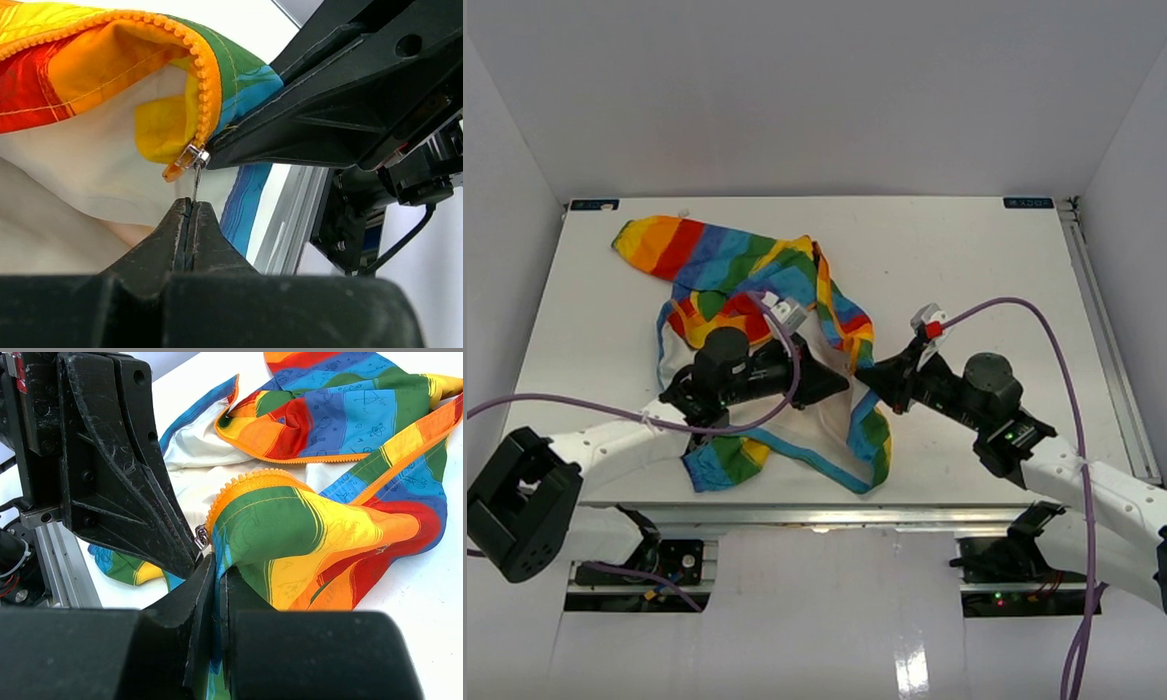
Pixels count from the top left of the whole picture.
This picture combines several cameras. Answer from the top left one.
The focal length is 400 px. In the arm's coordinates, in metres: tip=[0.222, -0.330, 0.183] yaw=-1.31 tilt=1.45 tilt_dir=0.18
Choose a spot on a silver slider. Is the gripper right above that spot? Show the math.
Silver slider: at (186, 159)
Where the gripper would land: (63, 295)
Gap right in the image ≈ -0.010 m (measured parallel to the ground, though from here the point appears right of the landing spot)
Gap up in the image ≈ 0.014 m
Image right, in the arm's axes = (cos(yaw), sin(yaw)) = (cos(-1.31), sin(-1.31)) = (0.258, -0.966)
Image up, in the arm's axes = (-sin(yaw), cos(yaw)) = (0.966, 0.258)
Move = gap right × image right + gap up × image up = -0.010 × (0.258, -0.966) + 0.014 × (0.966, 0.258) = (0.011, 0.013) m
Goal = tip + move = (0.222, -0.330) + (0.011, 0.013) = (0.233, -0.317) m
Length of the move = √(0.011² + 0.013²) = 0.017 m
Lined up (within 0.02 m)? 0.017 < 0.02, so yes
